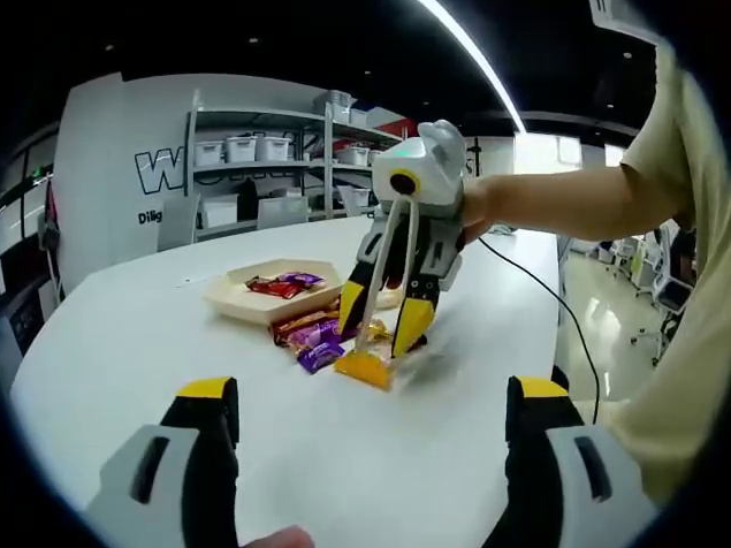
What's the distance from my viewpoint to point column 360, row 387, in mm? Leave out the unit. 190
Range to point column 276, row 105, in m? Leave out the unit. 2.420
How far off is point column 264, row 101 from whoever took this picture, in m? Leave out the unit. 2.285
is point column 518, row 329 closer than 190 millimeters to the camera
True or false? false
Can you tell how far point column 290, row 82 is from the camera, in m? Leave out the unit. 2.442
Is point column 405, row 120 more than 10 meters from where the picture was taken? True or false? false
